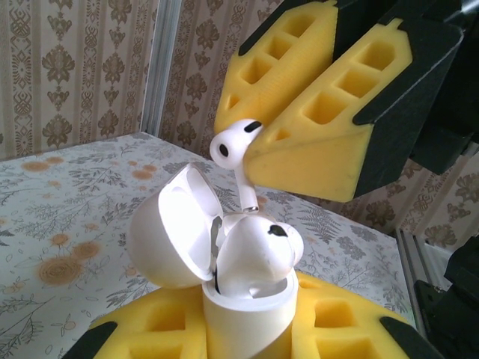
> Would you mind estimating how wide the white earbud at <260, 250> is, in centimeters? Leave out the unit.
1.5
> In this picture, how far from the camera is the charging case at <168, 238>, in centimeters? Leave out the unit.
5.5
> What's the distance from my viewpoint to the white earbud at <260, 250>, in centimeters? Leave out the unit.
5.6
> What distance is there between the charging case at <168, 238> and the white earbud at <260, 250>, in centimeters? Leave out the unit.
1.7
